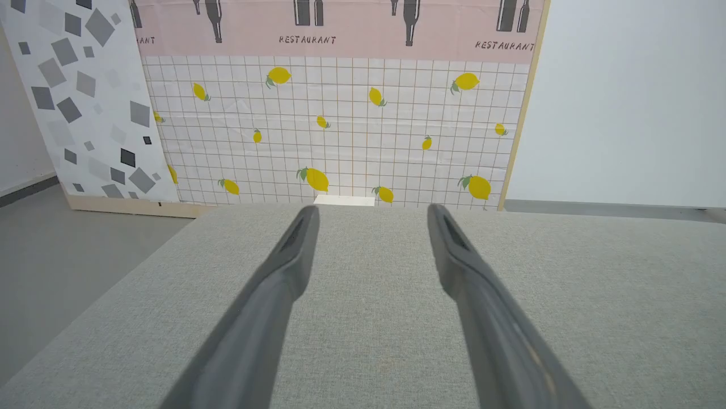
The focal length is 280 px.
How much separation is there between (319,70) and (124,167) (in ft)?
2.93

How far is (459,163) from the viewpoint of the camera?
97.4cm

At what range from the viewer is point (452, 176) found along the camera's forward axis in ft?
3.27

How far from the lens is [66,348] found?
26.0 cm

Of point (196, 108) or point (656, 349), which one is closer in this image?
point (656, 349)

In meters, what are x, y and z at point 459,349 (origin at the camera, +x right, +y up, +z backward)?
(0.088, -0.140, -0.247)

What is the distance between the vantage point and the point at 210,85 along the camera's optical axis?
3.014 ft

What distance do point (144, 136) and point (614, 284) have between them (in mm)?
1353

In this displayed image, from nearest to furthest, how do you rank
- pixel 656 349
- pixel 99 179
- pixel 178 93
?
1. pixel 656 349
2. pixel 178 93
3. pixel 99 179

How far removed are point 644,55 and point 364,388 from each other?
1402 millimetres

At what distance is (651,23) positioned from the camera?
891mm

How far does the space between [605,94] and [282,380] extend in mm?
1353

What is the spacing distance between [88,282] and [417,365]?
3.631 feet

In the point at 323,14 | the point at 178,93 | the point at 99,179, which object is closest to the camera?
the point at 323,14

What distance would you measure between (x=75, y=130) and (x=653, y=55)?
2.18 meters

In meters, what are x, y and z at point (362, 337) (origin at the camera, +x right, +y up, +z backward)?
(0.001, -0.135, -0.262)

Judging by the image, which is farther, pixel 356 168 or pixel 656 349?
pixel 356 168

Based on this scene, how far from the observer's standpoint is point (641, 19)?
0.89 m

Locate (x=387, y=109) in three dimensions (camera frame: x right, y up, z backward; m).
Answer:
(0.085, 0.281, -0.913)

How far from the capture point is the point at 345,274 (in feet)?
1.11

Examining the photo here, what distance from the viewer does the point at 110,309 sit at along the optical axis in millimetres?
304

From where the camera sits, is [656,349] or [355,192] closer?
[656,349]

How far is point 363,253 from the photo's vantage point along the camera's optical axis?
1.230ft
